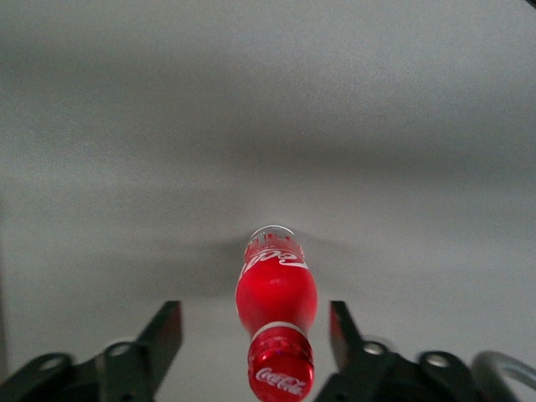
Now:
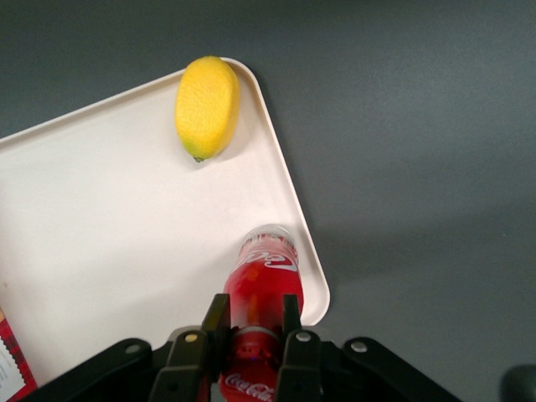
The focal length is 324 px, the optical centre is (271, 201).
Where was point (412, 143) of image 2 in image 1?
[111, 309]
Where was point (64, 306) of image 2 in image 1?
out of view
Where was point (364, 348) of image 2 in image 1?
on the gripper
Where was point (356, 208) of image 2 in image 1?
[41, 349]
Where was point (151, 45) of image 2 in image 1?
out of view
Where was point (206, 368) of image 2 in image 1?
on the gripper
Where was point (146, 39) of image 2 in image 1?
out of view
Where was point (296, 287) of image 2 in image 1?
moved
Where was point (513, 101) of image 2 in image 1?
[216, 304]
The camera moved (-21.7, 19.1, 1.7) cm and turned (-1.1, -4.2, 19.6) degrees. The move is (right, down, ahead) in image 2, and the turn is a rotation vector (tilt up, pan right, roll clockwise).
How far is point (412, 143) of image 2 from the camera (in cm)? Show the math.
In image 1: (111, 309)
Lens distortion: small
With the camera's turn undone = (111, 309) rotated by (1.1, 4.2, -19.6) degrees = (182, 341)
Parallax in x = 182 - 412 = -230 px
Pixels from centre = 182 - 271 = -89 px
Depth = (focal length * move right - pixels from centre * move ahead) / parallax = (324 * (-21.7) - (-89) * 1.7) / (-230) = (-7030.8 - (-151.3)) / (-230) = -6879.5 / (-230) = 29.9 cm
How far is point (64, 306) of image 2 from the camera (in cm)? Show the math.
In image 1: out of view, so can't triangulate
Estimated depth ≈ 31.6 cm
